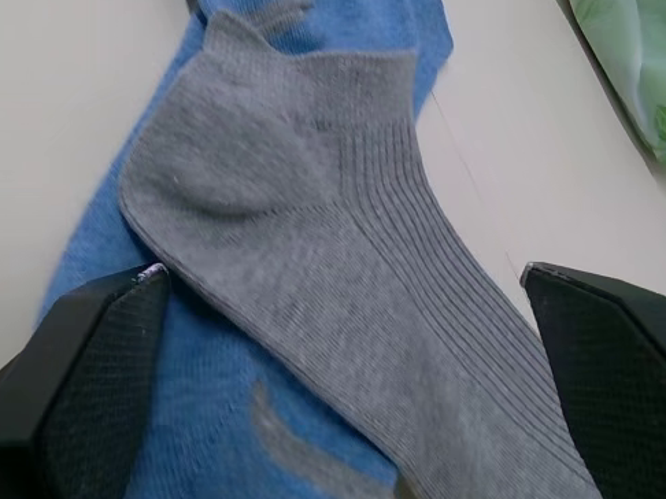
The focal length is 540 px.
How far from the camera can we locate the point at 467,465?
13.3 centimetres

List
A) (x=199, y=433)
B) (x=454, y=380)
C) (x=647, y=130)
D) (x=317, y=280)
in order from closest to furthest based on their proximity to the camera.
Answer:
1. (x=199, y=433)
2. (x=317, y=280)
3. (x=454, y=380)
4. (x=647, y=130)

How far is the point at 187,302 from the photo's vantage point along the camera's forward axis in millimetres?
104

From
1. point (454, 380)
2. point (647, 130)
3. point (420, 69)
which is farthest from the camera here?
point (647, 130)

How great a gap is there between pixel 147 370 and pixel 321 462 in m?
0.039

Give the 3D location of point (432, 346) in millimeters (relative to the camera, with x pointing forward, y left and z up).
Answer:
(138, -25, -25)

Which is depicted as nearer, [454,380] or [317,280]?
[317,280]

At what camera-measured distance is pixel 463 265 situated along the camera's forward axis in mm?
162

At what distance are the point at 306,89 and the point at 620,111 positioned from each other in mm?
256

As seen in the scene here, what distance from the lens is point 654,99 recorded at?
0.296 meters

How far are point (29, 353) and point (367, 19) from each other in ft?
0.457

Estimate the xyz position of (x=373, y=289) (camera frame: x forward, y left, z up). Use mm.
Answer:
(130, -9, -10)

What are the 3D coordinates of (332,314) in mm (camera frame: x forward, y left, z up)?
(118, 0, -14)

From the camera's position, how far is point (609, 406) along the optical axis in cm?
7.8

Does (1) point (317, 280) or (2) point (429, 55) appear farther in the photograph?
(2) point (429, 55)

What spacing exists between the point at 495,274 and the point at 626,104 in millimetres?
193

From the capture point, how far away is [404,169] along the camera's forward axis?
15.6 cm

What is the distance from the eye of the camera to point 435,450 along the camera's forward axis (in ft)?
0.418

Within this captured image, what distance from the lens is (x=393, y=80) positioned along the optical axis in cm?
15.5

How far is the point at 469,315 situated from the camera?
15.4cm

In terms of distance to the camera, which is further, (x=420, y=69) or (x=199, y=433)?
(x=420, y=69)

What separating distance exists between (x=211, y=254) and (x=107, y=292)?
28 millimetres
